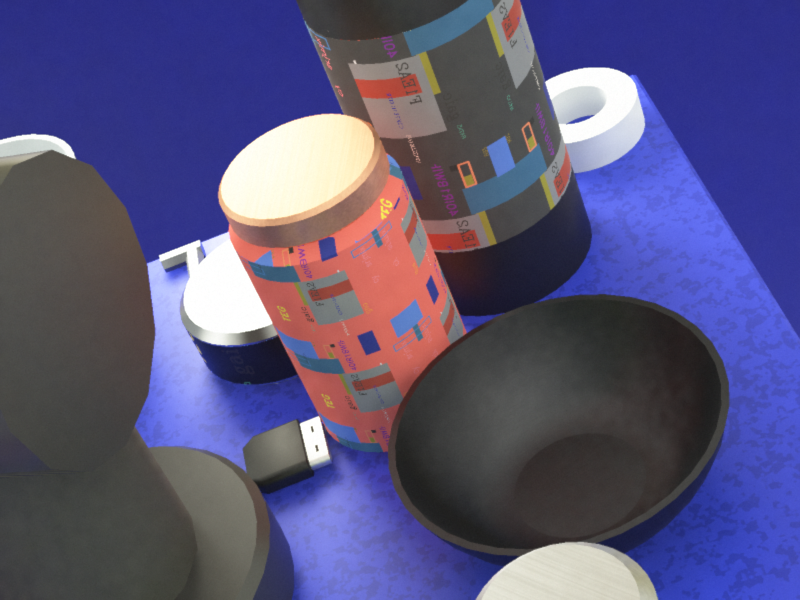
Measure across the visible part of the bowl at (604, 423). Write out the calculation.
Physical size ≈ 13.2 cm
Endpoints: (388, 447), (727, 410)
Apparent size = √((727 - 388)² + (447 - 410)²) = 341 px
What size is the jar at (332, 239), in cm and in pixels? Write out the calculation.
Physical size ≈ 11.9 cm
Endpoints: (275, 128), (408, 388)
Apparent size = √((408 - 275)² + (388 - 128)²) = 292 px
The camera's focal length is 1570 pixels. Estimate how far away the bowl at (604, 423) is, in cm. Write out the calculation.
Distance from the camera = focal length × physical size / apparent size = 1570 × 13.2 / 341 = 60.8 cm
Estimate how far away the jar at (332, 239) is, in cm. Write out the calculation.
Distance from the camera = focal length × physical size / apparent size = 1570 × 11.9 / 292 = 64.0 cm
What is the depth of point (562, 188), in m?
0.702
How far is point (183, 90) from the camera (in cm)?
249.3
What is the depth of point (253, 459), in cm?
68.7
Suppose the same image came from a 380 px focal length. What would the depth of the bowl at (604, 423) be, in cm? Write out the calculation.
Distance from the camera = focal length × physical size / apparent size = 380 × 13.2 / 341 = 14.7 cm
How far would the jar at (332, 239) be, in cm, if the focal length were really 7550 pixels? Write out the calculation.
Distance from the camera = focal length × physical size / apparent size = 7550 × 11.9 / 292 = 307.7 cm
